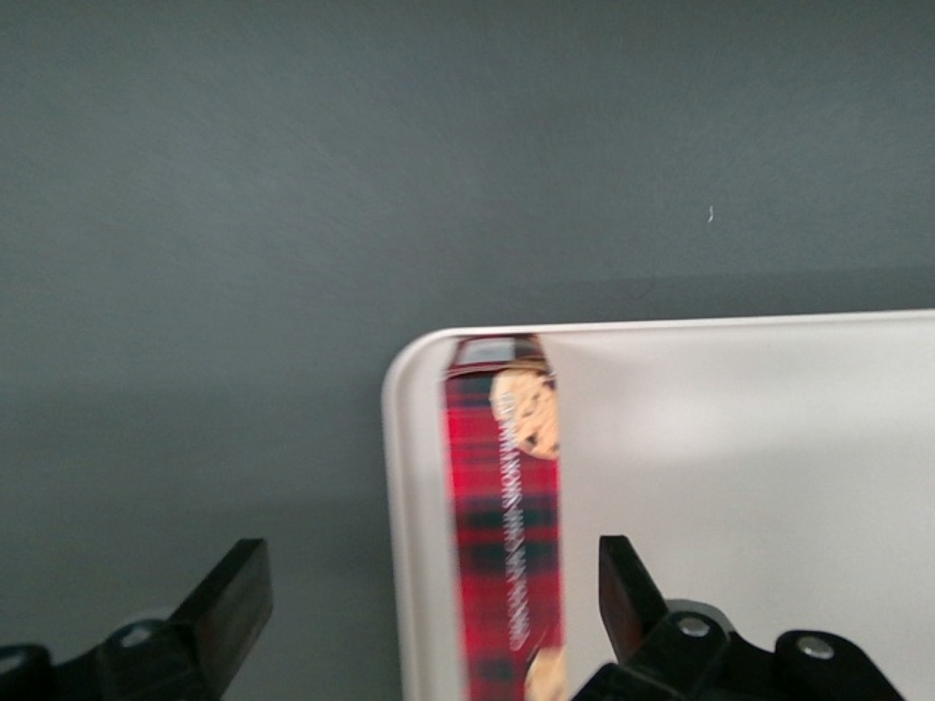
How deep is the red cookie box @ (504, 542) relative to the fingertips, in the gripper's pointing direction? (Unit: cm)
2.9 centimeters
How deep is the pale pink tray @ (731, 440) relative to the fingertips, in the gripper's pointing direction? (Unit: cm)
10.1 centimeters
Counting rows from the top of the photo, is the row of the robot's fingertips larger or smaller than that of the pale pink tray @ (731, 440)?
Larger
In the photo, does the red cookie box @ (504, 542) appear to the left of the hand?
Nope
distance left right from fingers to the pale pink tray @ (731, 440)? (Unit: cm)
Right: 13.4 centimeters
